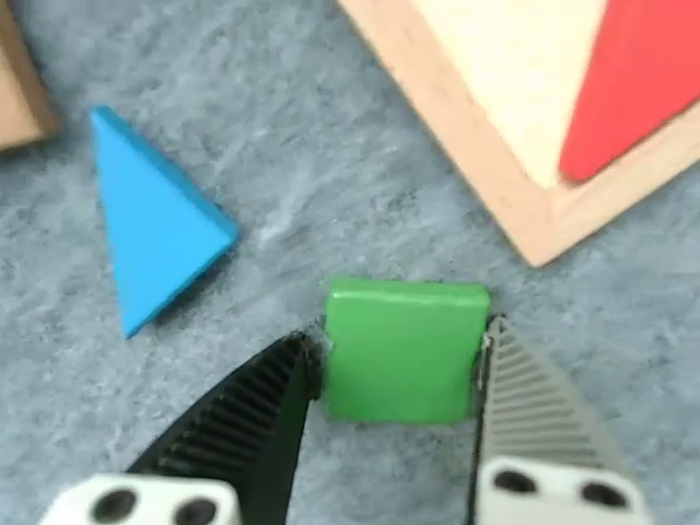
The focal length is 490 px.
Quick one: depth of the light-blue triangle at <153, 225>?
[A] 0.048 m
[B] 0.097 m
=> [B] 0.097 m
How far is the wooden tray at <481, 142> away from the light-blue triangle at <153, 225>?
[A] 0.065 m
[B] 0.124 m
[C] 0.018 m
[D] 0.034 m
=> [A] 0.065 m
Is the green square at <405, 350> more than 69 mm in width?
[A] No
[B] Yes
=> [A] No
